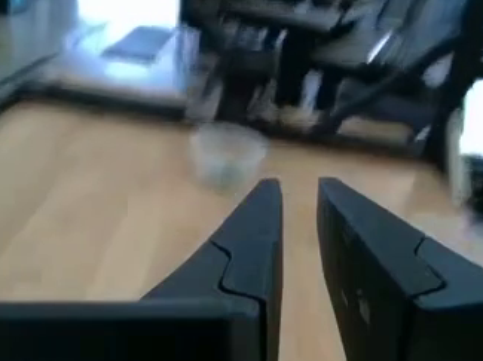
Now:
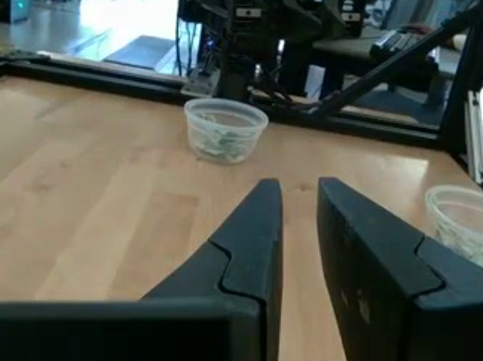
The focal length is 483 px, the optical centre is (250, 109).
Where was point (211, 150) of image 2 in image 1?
[215, 180]
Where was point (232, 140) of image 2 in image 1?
[234, 168]
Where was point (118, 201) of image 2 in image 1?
[132, 236]
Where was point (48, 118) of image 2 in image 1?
[64, 148]
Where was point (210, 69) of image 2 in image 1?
[210, 86]
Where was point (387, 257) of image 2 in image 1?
on the gripper
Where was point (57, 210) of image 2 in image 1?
[80, 247]
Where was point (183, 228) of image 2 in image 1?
hidden
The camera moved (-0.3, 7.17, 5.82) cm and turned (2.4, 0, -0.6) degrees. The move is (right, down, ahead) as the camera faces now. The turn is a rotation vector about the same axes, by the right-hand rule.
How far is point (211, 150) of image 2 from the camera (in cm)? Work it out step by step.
Same point in image 1: (215, 180)
Lens distortion: small
With the camera's turn undone = (215, 180) rotated by (-2.4, 0, 0.6) degrees = (214, 200)
Parallax in y = 200 - 150 = 50 px
Pixels from centre = 200 - 109 = 91 px
Depth = (focal length · move down - pixels from centre · move ahead) / parallax = (483 · 7.17 - 91 · 5.82) / 50 = (3463.11 - 529.62) / 50 = 2933.49 / 50 = 58.7 cm
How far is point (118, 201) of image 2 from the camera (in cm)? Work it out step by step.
Same point in image 1: (132, 236)
Lens distortion: small
With the camera's turn undone = (132, 236) rotated by (-2.4, 0, 0.6) degrees = (129, 257)
Parallax in y = 257 - 201 = 56 px
Pixels from centre = 257 - 109 = 148 px
Depth = (focal length · move down - pixels from centre · move ahead) / parallax = (483 · 7.17 - 148 · 5.82) / 56 = (3463.11 - 861.36) / 56 = 2601.75 / 56 = 46.5 cm
